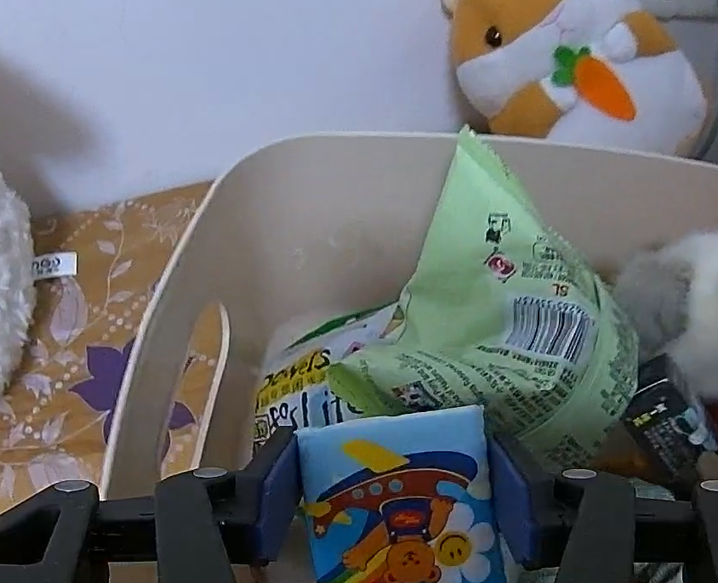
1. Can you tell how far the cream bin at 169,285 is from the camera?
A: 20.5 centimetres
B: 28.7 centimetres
A
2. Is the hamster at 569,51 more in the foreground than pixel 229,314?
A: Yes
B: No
B
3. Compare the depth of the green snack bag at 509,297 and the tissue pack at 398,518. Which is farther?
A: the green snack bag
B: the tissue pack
A
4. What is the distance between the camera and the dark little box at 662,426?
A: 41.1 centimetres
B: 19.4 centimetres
B
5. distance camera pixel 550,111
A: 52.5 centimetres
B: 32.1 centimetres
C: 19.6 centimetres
B
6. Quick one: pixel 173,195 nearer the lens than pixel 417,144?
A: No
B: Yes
A
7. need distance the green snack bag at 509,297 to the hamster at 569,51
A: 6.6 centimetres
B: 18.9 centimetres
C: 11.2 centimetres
B
